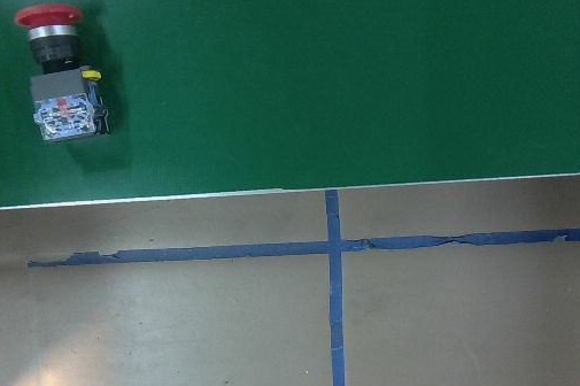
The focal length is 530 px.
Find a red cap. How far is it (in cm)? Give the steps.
Location: (46, 14)
Edges: (14, 18), (80, 12)
Size in pixels = sqrt((80 - 14)^2 + (18 - 12)^2) = 66 px
Real size: about 3.9 cm
Distance = focal length * real size / size in pixels = 530 * 3.9 / 66 = 31.3 cm
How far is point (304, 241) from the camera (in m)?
0.43
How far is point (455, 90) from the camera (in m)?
0.34
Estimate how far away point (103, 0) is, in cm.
33.9
